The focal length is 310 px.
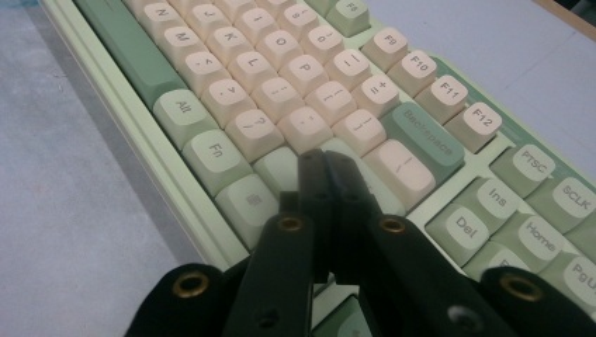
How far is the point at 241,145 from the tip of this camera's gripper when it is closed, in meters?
0.034

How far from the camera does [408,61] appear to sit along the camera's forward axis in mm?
145

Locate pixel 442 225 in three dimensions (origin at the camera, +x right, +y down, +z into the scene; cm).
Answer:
(5.4, 2.1, 11.3)

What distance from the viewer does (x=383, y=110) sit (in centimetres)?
13.3

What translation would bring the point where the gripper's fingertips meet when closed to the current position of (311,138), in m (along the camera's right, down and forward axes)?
(-0.003, -0.018, 0.008)

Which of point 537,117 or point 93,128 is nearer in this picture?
point 93,128

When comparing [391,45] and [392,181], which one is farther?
[391,45]

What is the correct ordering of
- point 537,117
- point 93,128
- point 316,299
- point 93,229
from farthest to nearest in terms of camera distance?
point 537,117 > point 93,128 > point 93,229 > point 316,299

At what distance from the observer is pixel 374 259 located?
67 mm

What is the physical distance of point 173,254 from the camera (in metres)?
0.116

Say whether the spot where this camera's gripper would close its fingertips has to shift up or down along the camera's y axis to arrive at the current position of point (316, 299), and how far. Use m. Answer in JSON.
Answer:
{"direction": "down", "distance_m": 0.034}

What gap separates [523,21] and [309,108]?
26.8 cm

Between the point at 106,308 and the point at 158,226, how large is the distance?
32mm

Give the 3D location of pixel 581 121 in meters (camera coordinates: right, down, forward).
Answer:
(0.200, -0.033, 0.214)

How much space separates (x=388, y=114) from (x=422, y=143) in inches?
0.76

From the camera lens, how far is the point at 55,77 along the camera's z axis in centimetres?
14.6

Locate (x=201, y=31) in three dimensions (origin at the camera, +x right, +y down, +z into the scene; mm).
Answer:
(-45, -64, 142)

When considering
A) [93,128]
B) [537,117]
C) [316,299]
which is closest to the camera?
[316,299]

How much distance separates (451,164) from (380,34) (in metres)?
0.075

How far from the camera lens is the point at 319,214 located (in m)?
0.076

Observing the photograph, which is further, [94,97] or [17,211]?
[94,97]

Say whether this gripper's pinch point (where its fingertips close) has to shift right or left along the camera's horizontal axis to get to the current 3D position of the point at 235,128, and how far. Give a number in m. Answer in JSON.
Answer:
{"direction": "left", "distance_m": 0.032}

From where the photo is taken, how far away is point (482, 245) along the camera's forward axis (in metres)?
0.112

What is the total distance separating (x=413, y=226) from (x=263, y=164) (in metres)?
0.059

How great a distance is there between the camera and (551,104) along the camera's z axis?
8.57 inches

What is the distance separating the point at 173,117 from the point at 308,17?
0.085m

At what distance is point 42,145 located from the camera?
0.127 m
